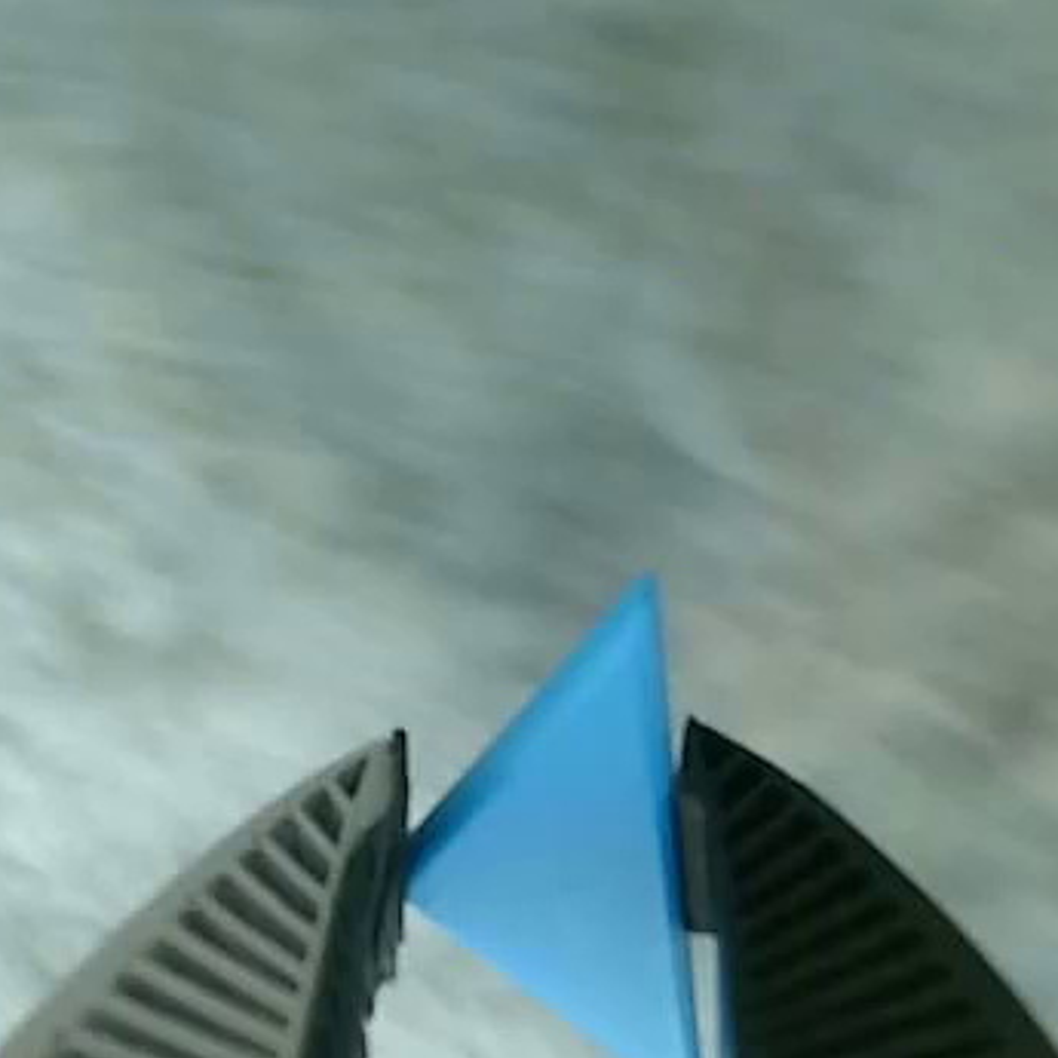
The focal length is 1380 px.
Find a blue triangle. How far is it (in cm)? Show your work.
Pixel: (544, 866)
Edge pixels: (415, 863), (672, 841)
Apparent size = sqrt((672 - 415)^2 + (863 - 841)^2) = 258 px
Physical size ≈ 2.2 cm
Distance from the camera = focal length * physical size / apparent size = 1380 * 2.2 / 258 = 11.8 cm
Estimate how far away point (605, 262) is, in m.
0.12
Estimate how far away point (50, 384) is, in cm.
11.7
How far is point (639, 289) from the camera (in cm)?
11.8
